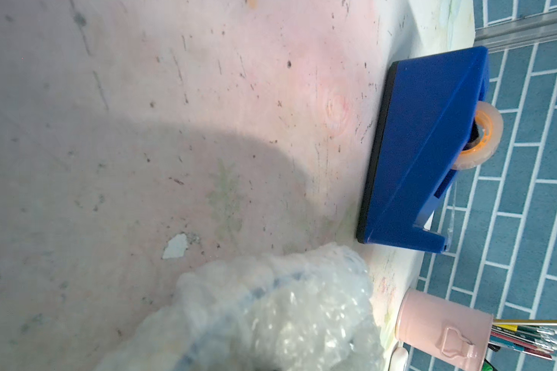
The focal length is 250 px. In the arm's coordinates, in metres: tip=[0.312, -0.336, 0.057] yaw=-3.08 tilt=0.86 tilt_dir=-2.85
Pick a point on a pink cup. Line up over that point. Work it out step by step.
Pink cup: at (441, 326)
Going straight down, the gripper lands at: (202, 314)
Error right in the picture ≈ 0.369 m
Error up in the picture ≈ -0.189 m
Picture right, in the arm's axes = (cos(yaw), sin(yaw)) = (cos(-3.08), sin(-3.08)) = (-0.998, -0.062)
Picture up, in the arm's axes = (-sin(yaw), cos(yaw)) = (0.062, -0.998)
Move = error right × picture right + error up × picture up = 0.369 × (-0.998, -0.062) + (-0.189) × (0.062, -0.998) = (-0.380, 0.166) m
Goal = tip + move = (0.312, -0.336) + (-0.380, 0.166) = (-0.068, -0.170) m
Length of the move = √((-0.380)² + 0.166²) = 0.415 m
Lined up already (within 0.02 m)? 0.415 ≥ 0.02, so no
